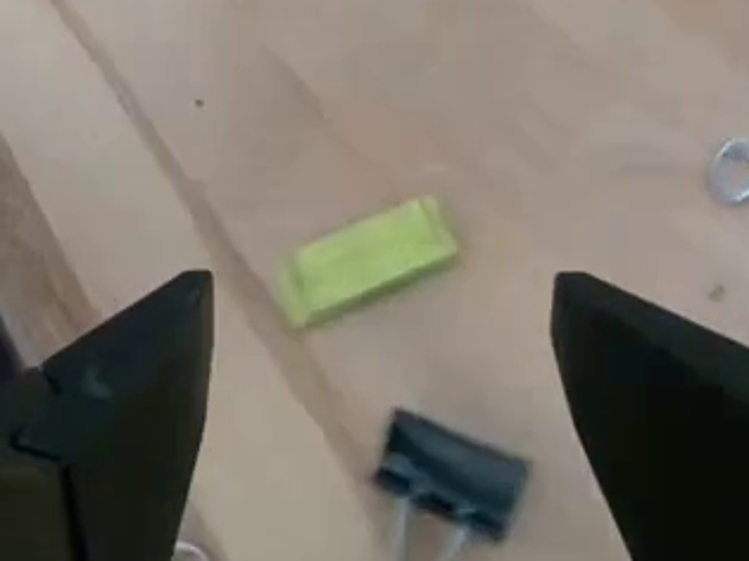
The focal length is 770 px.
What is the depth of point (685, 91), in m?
0.206
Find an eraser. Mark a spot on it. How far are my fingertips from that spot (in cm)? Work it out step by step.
Where the fingertips would meet: pixel (383, 303), depth ~ 10.9 cm
Eraser: pixel (367, 260), depth ~ 20.9 cm
Ahead = object depth - fingertip depth = 20.9 - 10.9 = 10.0 cm
Right of the fingertips ~ 0.5 cm
Down from the fingertips ~ 0.5 cm
Straight-line distance = sqrt(ahead**2 + right**2 + down**2) = sqrt(10.0**2 + 0.5**2 + 0.5**2) = 10.0 cm
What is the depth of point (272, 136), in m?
0.237
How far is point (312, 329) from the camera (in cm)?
20.7
